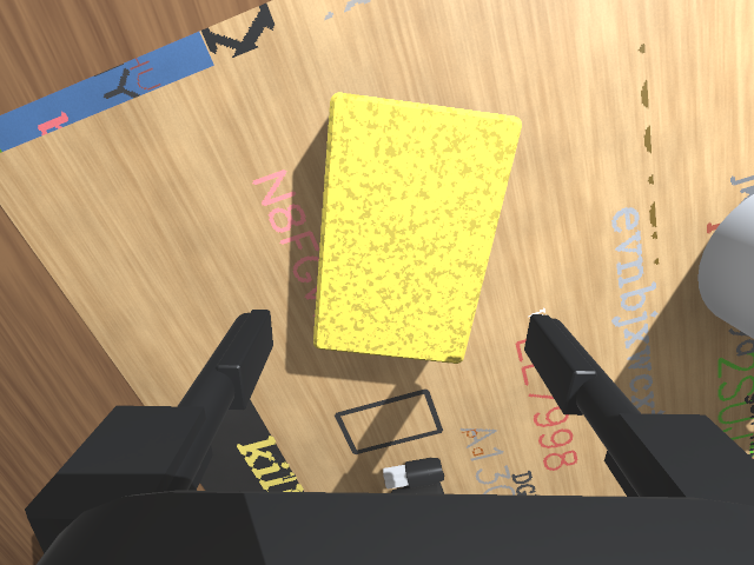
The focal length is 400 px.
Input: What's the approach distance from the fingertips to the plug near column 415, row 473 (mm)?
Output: 60 mm.
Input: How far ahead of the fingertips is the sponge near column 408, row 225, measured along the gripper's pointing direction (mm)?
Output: 36 mm.
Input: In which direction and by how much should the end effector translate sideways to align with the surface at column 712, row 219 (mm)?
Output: Right by 161 mm.
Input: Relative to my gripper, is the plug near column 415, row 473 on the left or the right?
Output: Right.
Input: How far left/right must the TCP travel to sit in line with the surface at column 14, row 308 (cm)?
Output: Left by 21.2 cm.
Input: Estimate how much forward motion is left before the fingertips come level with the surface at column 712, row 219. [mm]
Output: 70 mm.
